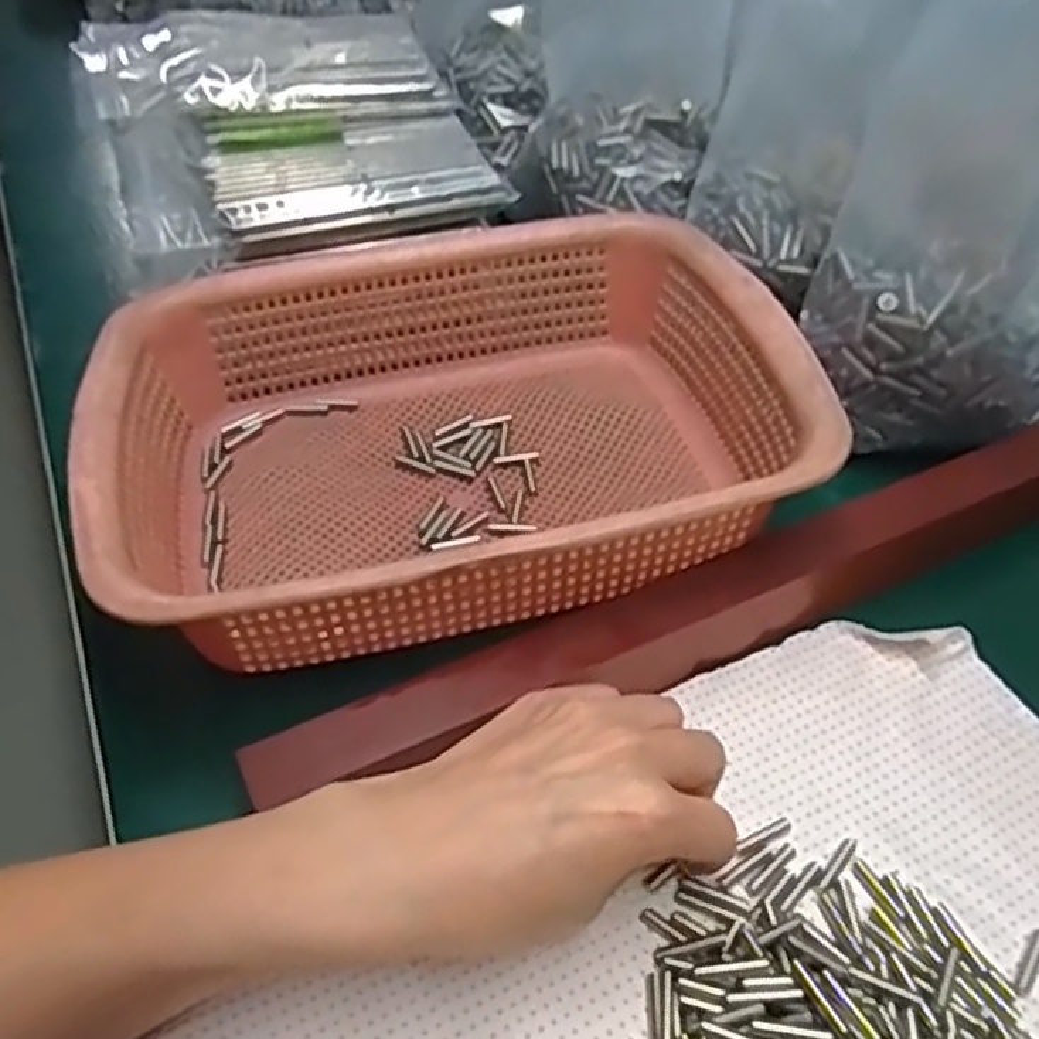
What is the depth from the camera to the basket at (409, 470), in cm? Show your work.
Edges: (68, 515), (819, 362)
True span across the line of sight ~ 35.0 cm
Span in the image = sqrt((819 - 68)**2 + (515 - 362)**2) = 766 px
Focal length ~ 950 px
Distance = focal length * true span / span in the image = 950 * 35.0 / 766 = 43.4 cm
